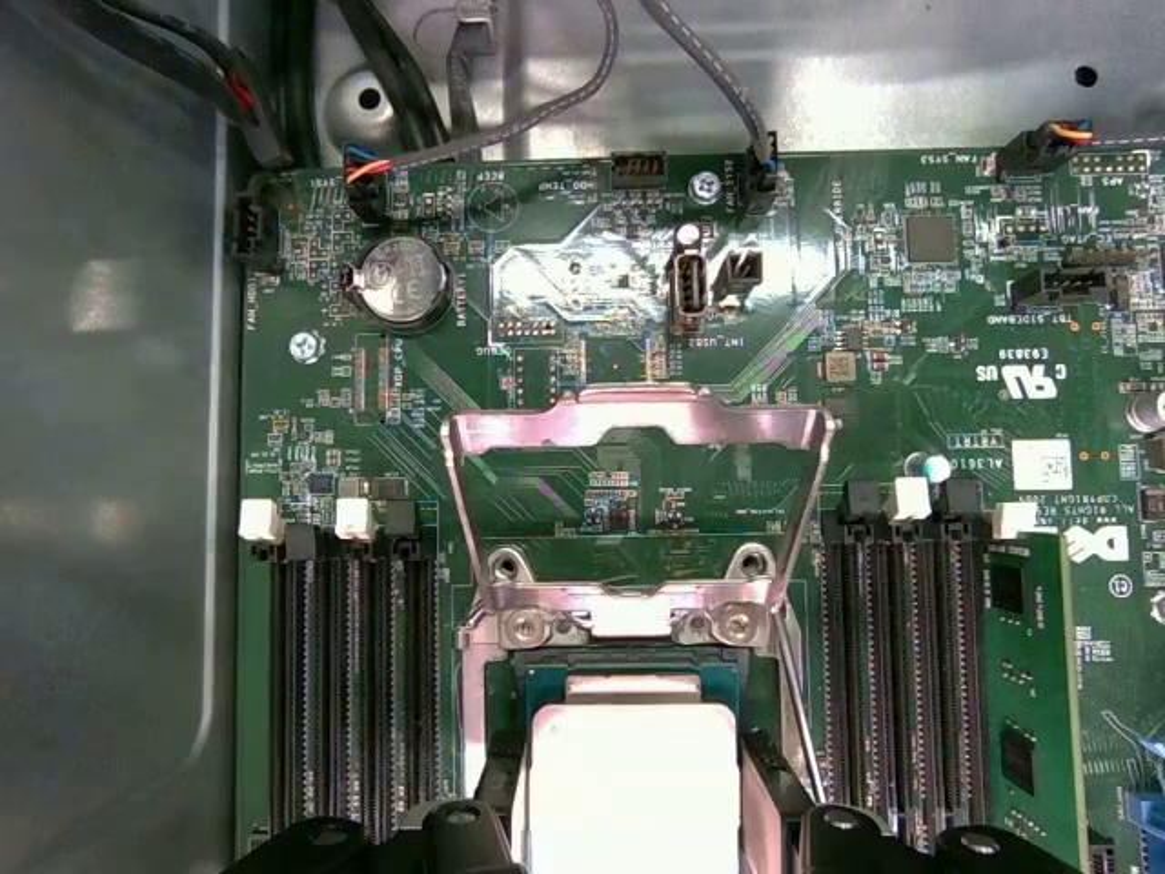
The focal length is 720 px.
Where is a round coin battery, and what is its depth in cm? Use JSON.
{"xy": [401, 283], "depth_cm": 16.3}
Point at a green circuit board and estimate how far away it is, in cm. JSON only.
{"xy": [547, 294], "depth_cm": 16.9}
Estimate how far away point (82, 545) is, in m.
0.122
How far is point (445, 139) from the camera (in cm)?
18.6
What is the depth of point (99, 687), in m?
0.125
